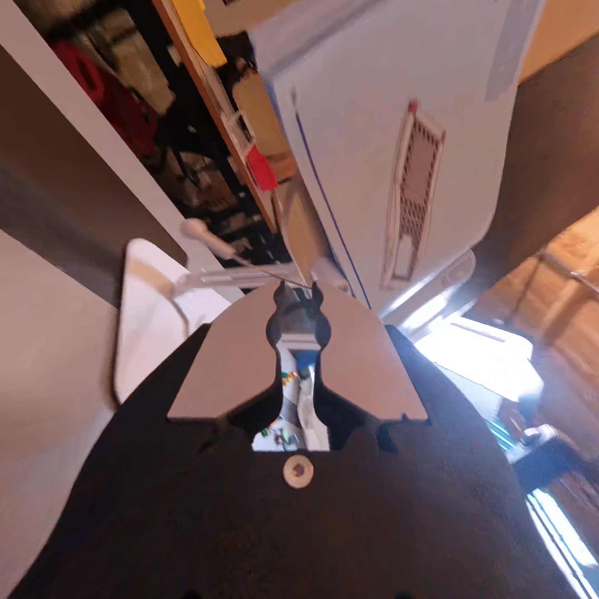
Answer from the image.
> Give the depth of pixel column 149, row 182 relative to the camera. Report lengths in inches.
11.6 inches
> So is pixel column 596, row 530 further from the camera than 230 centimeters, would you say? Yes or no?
Yes
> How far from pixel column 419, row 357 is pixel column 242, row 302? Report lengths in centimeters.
7.0 centimeters
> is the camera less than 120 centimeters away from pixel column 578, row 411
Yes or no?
No
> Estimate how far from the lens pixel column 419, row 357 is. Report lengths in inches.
3.2 inches
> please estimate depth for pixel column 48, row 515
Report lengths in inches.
4.4 inches
